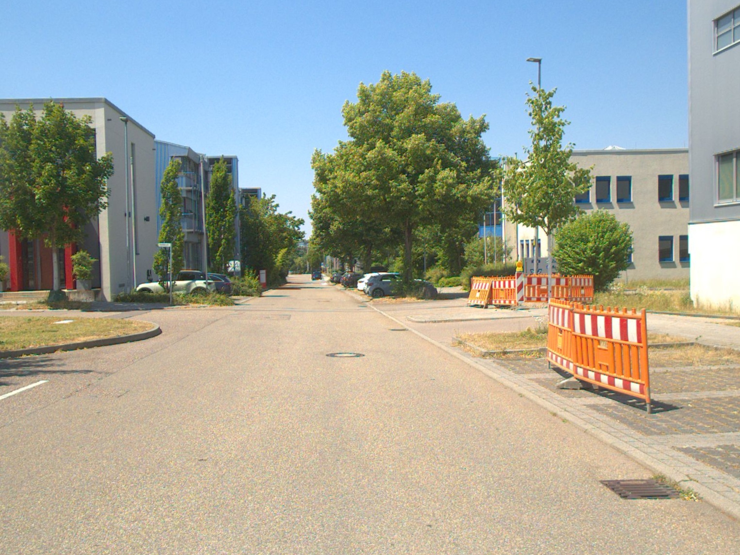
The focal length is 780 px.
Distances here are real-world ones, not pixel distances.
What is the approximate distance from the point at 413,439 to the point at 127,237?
125ft

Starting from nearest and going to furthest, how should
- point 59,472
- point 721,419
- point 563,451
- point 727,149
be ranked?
point 59,472 → point 563,451 → point 721,419 → point 727,149

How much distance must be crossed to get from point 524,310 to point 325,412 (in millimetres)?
19508

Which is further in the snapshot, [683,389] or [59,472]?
[683,389]

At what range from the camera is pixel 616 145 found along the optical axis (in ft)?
184

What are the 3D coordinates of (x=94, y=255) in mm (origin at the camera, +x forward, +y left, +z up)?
(39273, 13857, 1043)

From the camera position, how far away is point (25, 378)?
12.6 meters

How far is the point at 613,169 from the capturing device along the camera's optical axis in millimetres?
46407

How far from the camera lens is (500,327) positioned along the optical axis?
21.8 m

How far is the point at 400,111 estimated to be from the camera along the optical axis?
41285mm

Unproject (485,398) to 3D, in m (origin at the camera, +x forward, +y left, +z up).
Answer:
(10.22, -1.50, -1.51)

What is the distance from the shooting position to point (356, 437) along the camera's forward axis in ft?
25.7

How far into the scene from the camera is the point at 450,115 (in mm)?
42126

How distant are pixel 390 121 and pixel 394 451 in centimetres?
3495

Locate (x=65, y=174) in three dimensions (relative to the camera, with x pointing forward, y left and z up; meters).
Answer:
(33.72, 13.19, 4.25)

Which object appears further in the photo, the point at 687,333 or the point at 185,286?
the point at 185,286

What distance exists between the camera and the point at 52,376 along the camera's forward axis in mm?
12847

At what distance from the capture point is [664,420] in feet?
27.6

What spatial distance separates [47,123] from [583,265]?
23.7 metres

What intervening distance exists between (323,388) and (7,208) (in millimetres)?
26965

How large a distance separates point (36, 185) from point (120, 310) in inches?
248

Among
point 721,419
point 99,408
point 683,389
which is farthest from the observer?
point 683,389

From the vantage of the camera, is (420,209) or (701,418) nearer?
(701,418)
